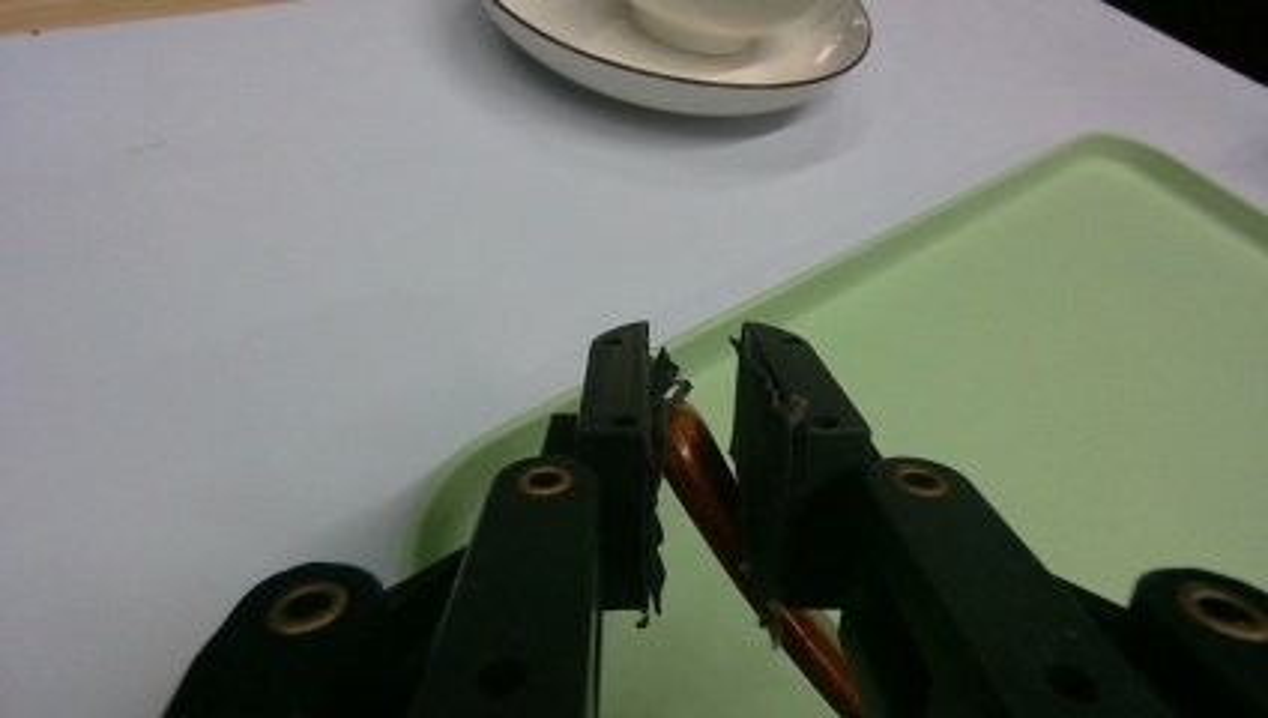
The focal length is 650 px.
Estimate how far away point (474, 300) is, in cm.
19.3
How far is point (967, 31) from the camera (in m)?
0.394
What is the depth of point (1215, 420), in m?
0.220
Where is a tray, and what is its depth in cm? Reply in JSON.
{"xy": [1036, 330], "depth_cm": 22.9}
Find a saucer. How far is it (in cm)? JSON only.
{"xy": [671, 82], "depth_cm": 23.1}
